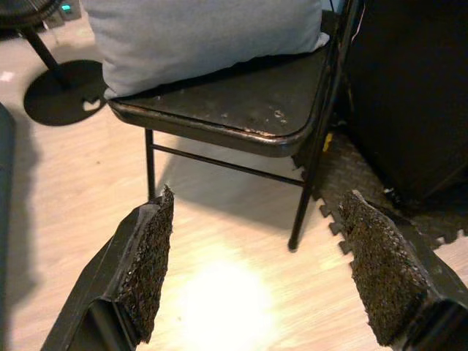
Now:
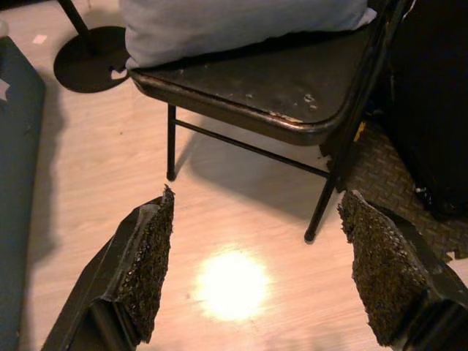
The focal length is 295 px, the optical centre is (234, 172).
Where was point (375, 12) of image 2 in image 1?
[328, 36]
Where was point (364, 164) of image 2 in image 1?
[335, 172]
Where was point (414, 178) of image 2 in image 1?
[382, 180]
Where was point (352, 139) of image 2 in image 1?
[321, 149]
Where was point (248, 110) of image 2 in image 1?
[224, 129]
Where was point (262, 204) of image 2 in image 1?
[244, 219]
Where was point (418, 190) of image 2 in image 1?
[386, 191]
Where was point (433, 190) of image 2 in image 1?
[400, 189]
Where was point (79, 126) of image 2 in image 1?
[54, 159]
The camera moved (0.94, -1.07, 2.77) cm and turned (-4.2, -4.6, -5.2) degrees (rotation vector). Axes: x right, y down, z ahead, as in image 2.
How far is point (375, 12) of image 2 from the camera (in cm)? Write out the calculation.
In image 1: (328, 36)
Lens distortion: small
Without the rotation = (328, 36) rotated by (4.2, 4.6, 5.2) degrees = (373, 15)
Shift in y = 15 − 12 = 3 px, too small to triangulate
Estimated depth ≈ 47.1 cm
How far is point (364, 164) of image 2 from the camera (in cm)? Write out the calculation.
In image 1: (335, 172)
Lens distortion: small
Without the rotation = (335, 172) rotated by (4.2, 4.6, 5.2) degrees = (363, 161)
Shift in y = 161 − 164 = -3 px, too small to triangulate
Estimated depth ≈ 79.9 cm
